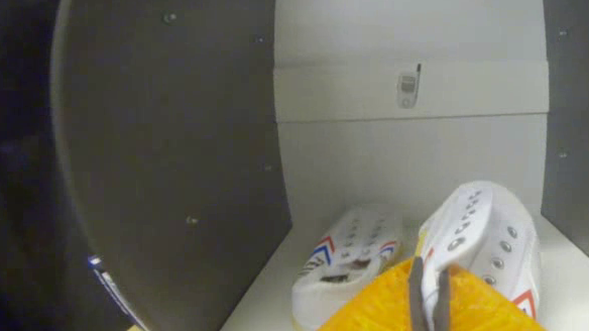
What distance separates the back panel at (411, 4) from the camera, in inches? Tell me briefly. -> The z-distance from the camera to the back panel at (411, 4) is 13.1 in.
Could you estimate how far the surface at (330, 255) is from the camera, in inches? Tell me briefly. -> Seen from the camera, the surface at (330, 255) lies at a depth of 12.0 in.
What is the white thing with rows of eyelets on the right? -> It is a white shoe.
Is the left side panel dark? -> Yes, it's dark grey.
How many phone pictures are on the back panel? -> There is one phone picture.
